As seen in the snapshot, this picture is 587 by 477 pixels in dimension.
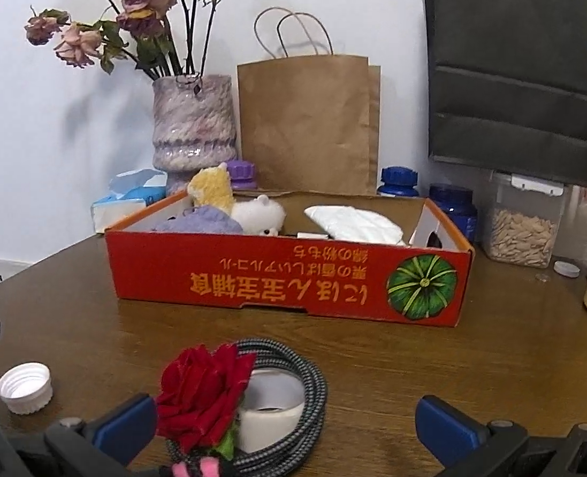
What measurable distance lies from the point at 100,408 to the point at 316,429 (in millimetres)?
139

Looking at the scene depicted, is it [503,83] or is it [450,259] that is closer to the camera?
[450,259]

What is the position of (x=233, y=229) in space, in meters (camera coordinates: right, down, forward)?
(-0.068, -0.011, 0.450)

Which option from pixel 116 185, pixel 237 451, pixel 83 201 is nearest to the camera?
pixel 237 451

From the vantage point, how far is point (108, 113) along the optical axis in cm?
71.7

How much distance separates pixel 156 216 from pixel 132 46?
359mm

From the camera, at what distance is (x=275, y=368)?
0.21 meters

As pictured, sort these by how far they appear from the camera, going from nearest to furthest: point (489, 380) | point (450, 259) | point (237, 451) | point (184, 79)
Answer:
point (237, 451) → point (489, 380) → point (450, 259) → point (184, 79)

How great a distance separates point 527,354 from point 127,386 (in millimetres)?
307

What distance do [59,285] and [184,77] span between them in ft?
1.08

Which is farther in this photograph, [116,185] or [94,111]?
[94,111]

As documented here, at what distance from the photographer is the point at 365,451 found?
0.19 meters

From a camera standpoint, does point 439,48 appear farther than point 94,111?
No

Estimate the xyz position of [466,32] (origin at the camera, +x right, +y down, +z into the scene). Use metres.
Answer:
(0.216, -0.272, 0.423)

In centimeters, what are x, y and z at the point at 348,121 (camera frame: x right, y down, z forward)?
(7.5, -16.5, 53.3)

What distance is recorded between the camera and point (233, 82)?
0.63 metres

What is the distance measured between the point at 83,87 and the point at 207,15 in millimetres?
314

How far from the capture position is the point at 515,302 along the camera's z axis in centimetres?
37.0

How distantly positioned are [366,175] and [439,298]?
276mm

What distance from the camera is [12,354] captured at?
0.26 meters

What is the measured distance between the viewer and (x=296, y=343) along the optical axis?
0.962 feet

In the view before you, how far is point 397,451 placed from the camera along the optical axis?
18.5 centimetres

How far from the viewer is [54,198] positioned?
0.82 meters
